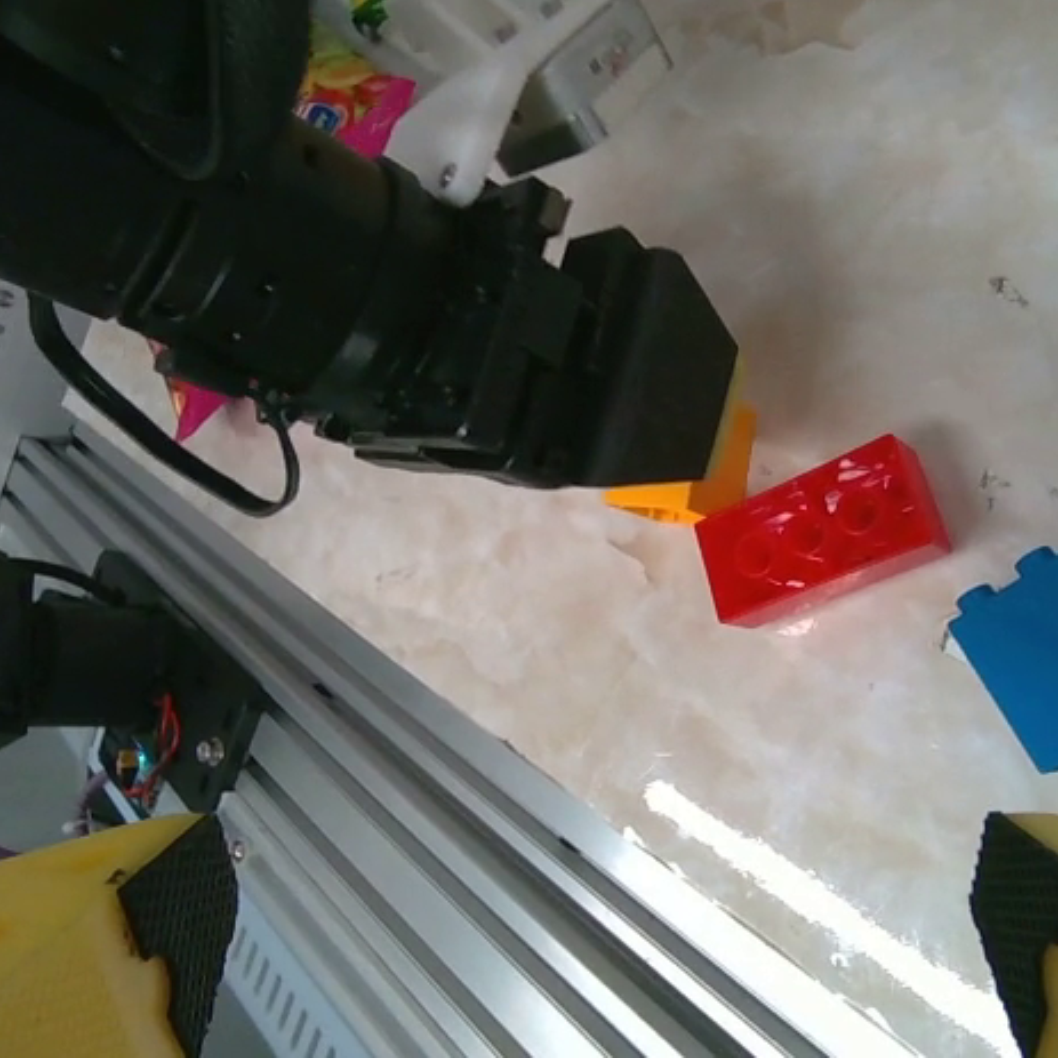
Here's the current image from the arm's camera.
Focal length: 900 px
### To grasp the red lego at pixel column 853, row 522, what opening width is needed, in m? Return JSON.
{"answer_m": 0.034}

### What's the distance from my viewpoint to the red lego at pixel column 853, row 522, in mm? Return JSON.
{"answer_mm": 238}

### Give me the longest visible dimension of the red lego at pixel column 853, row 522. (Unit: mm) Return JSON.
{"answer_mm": 65}

